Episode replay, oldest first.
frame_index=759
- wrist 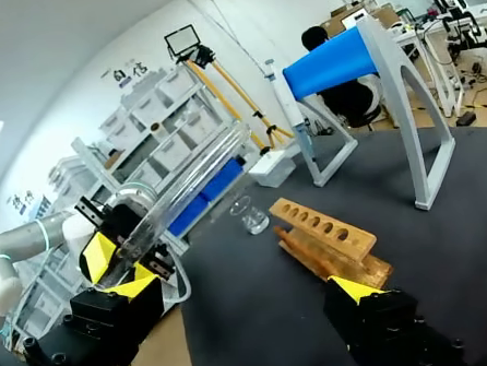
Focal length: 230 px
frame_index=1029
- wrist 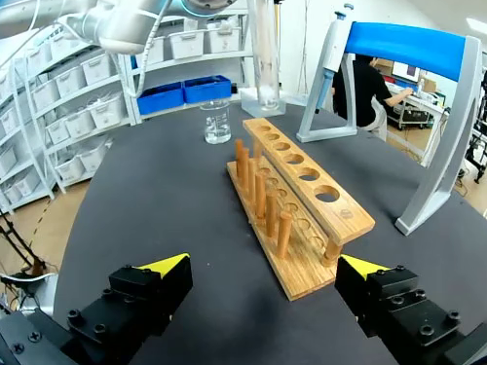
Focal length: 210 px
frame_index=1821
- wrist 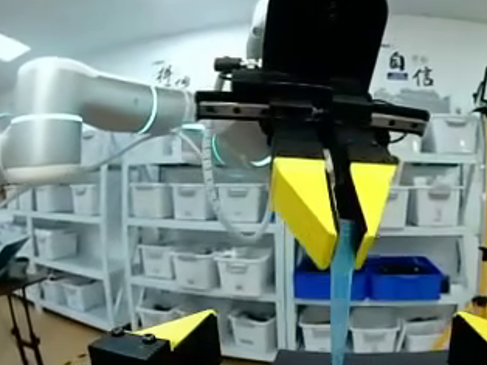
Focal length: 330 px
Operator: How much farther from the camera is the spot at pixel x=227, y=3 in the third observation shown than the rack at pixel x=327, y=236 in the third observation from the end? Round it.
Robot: 215 cm
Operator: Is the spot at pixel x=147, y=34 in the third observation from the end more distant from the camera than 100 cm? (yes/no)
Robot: yes
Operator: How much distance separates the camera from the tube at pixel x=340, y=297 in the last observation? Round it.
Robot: 11 cm
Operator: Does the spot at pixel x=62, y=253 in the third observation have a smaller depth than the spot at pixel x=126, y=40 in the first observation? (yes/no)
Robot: no
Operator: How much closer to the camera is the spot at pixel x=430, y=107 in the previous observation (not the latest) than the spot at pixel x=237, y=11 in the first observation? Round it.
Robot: 136 cm
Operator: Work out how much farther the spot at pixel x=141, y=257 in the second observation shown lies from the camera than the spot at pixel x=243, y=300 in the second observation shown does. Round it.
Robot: 5 cm
